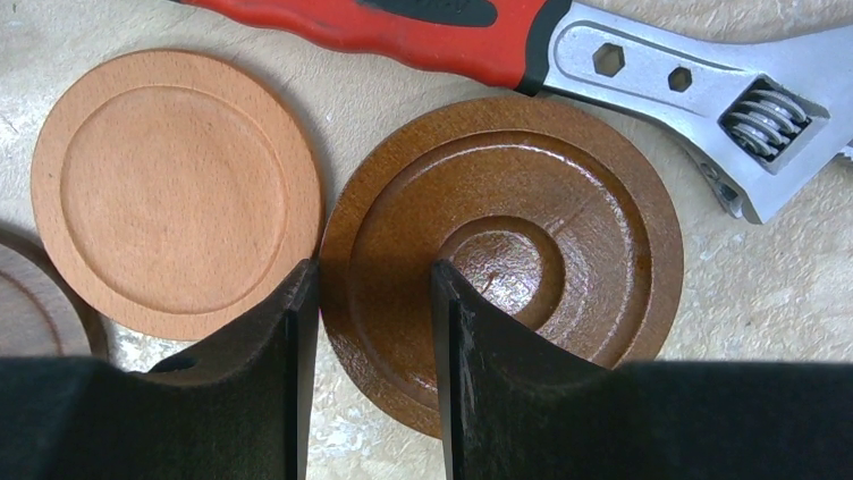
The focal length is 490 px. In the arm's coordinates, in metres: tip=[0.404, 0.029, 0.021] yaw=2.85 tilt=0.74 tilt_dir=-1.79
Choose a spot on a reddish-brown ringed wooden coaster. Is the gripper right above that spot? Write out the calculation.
Reddish-brown ringed wooden coaster: pixel (507, 187)
Going straight down, the gripper lands at: (376, 269)
Error right in the picture ≈ 0.038 m
Error up in the picture ≈ 0.025 m
Picture right, in the arm's axes = (cos(yaw), sin(yaw)) = (cos(2.85), sin(2.85)) = (-0.958, 0.287)
Picture up, in the arm's axes = (-sin(yaw), cos(yaw)) = (-0.287, -0.958)
Move = error right × picture right + error up × picture up = 0.038 × (-0.958, 0.287) + 0.025 × (-0.287, -0.958) = (-0.044, -0.013) m
Goal = tip + move = (0.404, 0.029) + (-0.044, -0.013) = (0.360, 0.016) m
Length of the move = √((-0.044)² + (-0.013)²) = 0.046 m
Lined up (within 0.02 m)? 0.046 ≥ 0.02, so no
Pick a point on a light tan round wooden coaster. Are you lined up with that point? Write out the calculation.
Light tan round wooden coaster: pixel (176, 193)
Going straight down, the gripper lands at: (376, 269)
Error right in the picture ≈ -0.060 m
Error up in the picture ≈ 0.024 m
Picture right, in the arm's axes = (cos(yaw), sin(yaw)) = (cos(2.85), sin(2.85)) = (-0.958, 0.287)
Picture up, in the arm's axes = (-sin(yaw), cos(yaw)) = (-0.287, -0.958)
Move = error right × picture right + error up × picture up = -0.060 × (-0.958, 0.287) + 0.024 × (-0.287, -0.958) = (0.051, -0.040) m
Goal = tip + move = (0.404, 0.029) + (0.051, -0.040) = (0.455, -0.011) m
Length of the move = √(0.051² + (-0.040)²) = 0.065 m
Lined up (within 0.02 m)? 0.065 ≥ 0.02, so no
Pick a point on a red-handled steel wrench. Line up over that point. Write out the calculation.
Red-handled steel wrench: pixel (420, 1)
Going straight down, the gripper lands at: (376, 269)
Error right in the picture ≈ 0.013 m
Error up in the picture ≈ 0.075 m
Picture right, in the arm's axes = (cos(yaw), sin(yaw)) = (cos(2.85), sin(2.85)) = (-0.958, 0.287)
Picture up, in the arm's axes = (-sin(yaw), cos(yaw)) = (-0.287, -0.958)
Move = error right × picture right + error up × picture up = 0.013 × (-0.958, 0.287) + 0.075 × (-0.287, -0.958) = (-0.034, -0.068) m
Goal = tip + move = (0.404, 0.029) + (-0.034, -0.068) = (0.370, -0.039) m
Length of the move = √((-0.034)² + (-0.068)²) = 0.076 m
Lined up before the move (within 0.02 m)? 0.076 ≥ 0.02, so no
